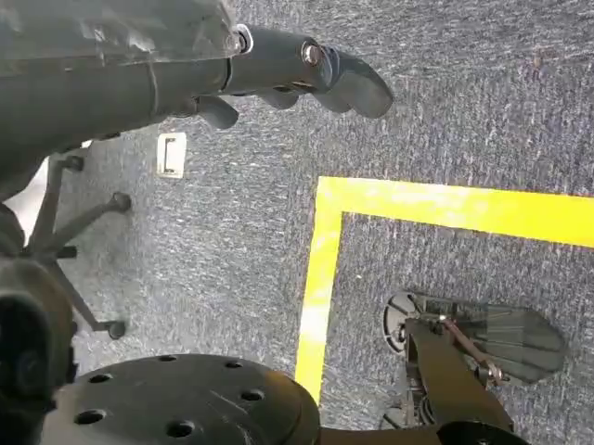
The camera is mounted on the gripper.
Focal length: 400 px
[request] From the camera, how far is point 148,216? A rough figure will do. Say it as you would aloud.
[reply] ninety centimetres
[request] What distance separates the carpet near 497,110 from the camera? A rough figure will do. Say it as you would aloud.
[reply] fifty centimetres
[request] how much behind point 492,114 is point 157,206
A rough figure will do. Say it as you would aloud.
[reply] thirty-eight centimetres
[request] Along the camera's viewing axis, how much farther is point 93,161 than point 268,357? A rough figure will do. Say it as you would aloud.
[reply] thirty-five centimetres
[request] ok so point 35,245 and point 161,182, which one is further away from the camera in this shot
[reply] point 35,245
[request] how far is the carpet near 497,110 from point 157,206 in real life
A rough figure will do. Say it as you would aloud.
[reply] sixty-nine centimetres
